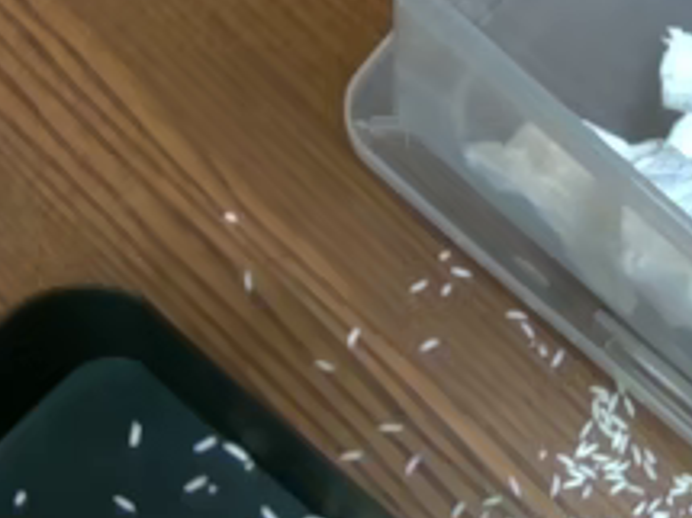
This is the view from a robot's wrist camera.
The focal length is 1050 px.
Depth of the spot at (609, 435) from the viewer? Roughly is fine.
approx. 32 cm
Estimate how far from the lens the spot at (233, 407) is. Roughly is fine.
approx. 31 cm
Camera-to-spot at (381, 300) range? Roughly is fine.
approx. 33 cm
